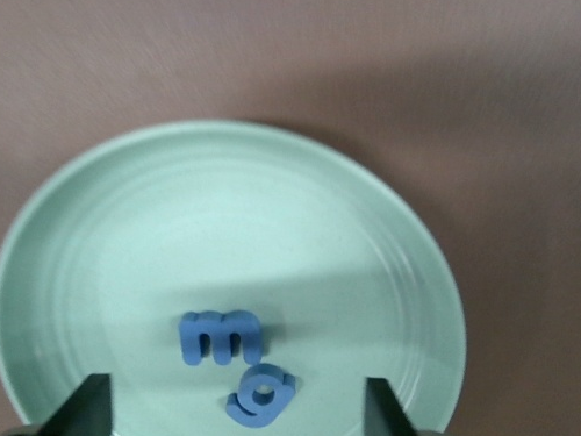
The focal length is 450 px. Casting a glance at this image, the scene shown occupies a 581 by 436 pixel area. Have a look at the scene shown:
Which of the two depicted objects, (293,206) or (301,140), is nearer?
(301,140)

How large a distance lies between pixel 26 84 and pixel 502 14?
18.9 cm

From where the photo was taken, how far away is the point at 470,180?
19.0cm

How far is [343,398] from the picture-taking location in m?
0.212

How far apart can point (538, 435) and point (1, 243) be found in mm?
276

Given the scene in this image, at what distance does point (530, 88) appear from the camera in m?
0.179

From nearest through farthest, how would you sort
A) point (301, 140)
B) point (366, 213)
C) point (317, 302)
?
point (301, 140), point (366, 213), point (317, 302)

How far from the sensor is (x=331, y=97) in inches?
7.13

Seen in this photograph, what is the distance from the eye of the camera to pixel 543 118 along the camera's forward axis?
0.182 meters

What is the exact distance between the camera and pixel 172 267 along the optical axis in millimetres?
198

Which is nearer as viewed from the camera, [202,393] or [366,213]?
[366,213]

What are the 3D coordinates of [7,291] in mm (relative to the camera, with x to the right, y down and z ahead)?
(-121, 31, 184)

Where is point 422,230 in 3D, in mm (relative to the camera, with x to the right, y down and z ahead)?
(48, 5, 166)

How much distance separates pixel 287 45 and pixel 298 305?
0.356 ft

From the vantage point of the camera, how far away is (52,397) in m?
0.207

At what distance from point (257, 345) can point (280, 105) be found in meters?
0.105

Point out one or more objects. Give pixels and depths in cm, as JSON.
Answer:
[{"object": "green plate", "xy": [124, 202], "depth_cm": 18.8}]

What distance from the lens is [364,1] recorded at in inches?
6.74
